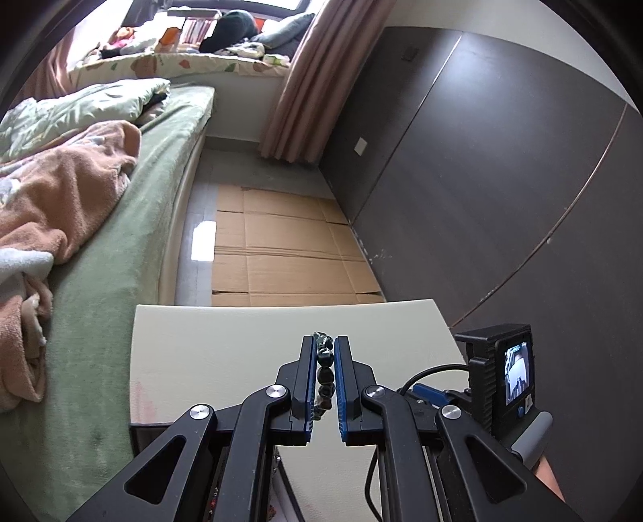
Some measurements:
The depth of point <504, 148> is 53 cm.
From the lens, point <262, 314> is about 28 cm away.
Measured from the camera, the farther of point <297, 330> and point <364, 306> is point <364, 306>.
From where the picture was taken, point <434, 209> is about 81 cm away.
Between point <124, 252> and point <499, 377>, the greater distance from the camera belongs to point <124, 252>.
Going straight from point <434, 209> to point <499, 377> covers 81 cm.
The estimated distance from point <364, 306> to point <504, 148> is 69 cm.
